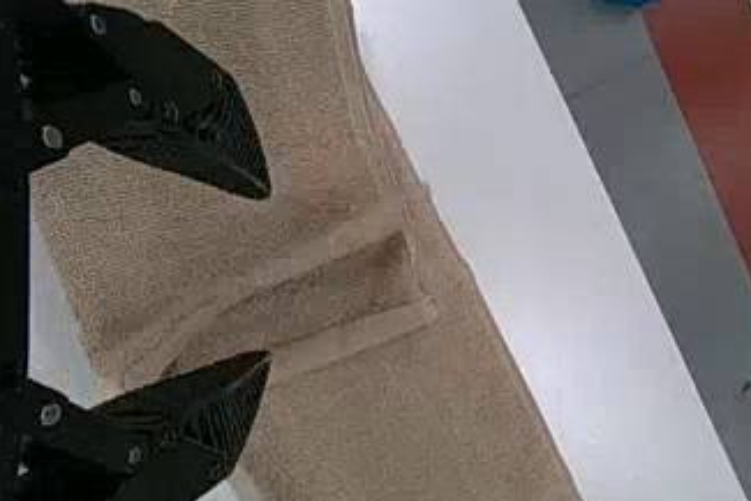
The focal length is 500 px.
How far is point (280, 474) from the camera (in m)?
0.253
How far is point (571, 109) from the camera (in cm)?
155.7
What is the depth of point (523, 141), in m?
0.366
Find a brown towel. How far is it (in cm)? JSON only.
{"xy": [403, 460], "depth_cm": 28.4}
